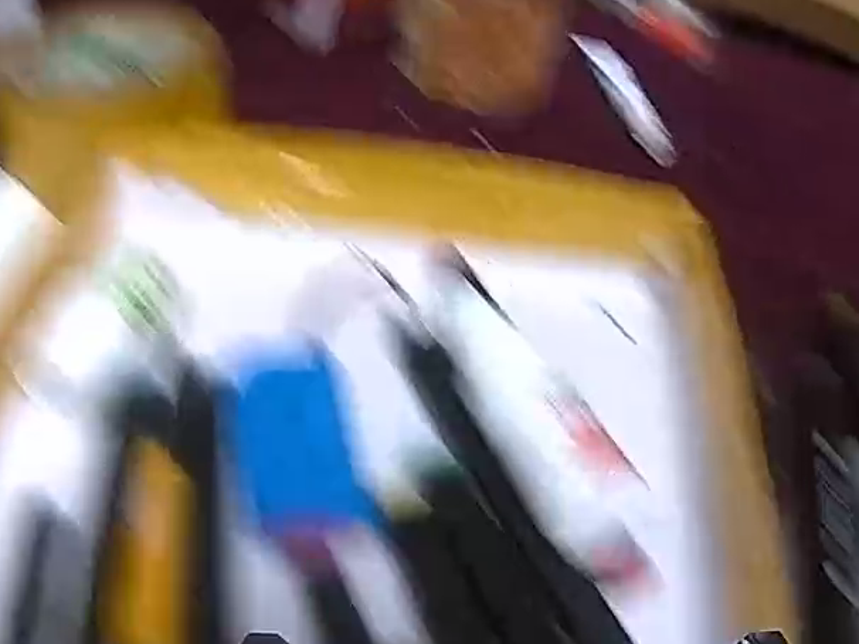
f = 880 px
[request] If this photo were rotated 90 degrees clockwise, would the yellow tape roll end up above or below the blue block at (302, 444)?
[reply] Above.
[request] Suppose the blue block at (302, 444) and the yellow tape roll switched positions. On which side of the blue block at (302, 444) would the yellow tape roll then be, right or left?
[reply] Right.
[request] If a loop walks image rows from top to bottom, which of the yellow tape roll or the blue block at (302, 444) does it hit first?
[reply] The yellow tape roll.
